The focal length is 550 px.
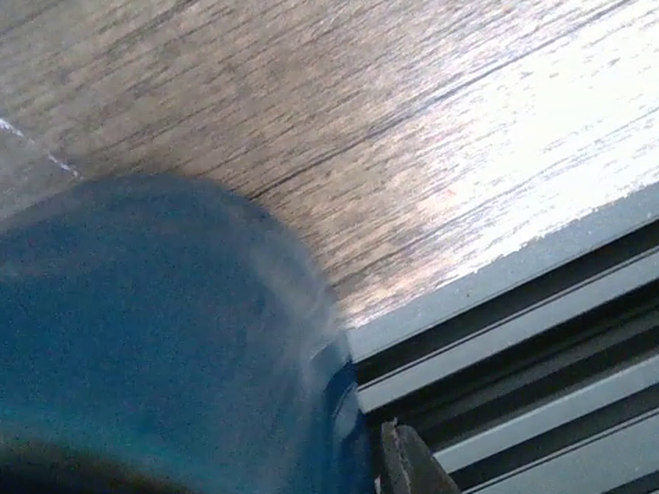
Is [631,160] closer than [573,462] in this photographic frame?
Yes

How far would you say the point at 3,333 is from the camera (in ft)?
0.241

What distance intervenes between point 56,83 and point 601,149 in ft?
0.388

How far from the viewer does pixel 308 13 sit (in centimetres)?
11.0

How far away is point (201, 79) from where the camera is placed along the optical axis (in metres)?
0.115

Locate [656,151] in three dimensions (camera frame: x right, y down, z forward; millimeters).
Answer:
(74, -22, 120)

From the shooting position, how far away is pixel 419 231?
4.98 inches

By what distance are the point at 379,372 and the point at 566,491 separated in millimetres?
70

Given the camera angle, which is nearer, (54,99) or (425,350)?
(54,99)

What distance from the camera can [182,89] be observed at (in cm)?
11.5

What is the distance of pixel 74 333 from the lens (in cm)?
7.5

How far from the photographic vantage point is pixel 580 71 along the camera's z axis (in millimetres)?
114

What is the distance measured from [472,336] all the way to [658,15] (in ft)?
0.269

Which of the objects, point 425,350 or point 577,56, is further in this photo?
point 425,350

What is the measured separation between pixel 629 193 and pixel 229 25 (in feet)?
0.315

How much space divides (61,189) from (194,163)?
0.100 feet

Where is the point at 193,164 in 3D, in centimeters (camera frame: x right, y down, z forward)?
(-3.0, -1.8, 12.1)

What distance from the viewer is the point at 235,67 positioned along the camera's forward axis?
11.4cm

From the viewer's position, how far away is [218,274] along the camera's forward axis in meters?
0.094

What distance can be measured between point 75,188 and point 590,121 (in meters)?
0.114

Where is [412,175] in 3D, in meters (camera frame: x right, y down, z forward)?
(0.019, -0.016, 0.122)
